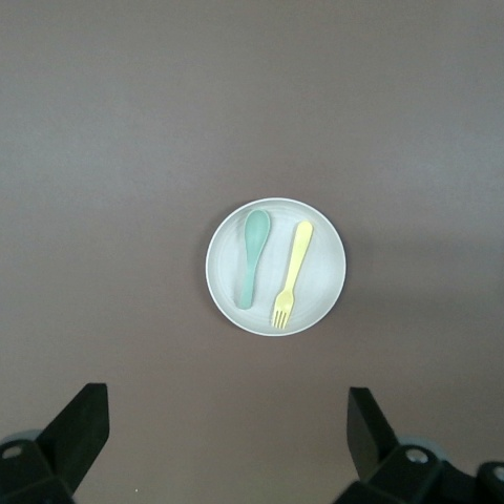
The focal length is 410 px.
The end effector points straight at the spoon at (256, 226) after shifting 0.013 meters right and 0.068 meters up.
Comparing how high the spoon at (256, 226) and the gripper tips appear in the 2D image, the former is higher.
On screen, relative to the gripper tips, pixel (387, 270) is higher.
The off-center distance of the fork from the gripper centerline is 0.055 meters right.
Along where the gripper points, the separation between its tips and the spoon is 0.422 meters.
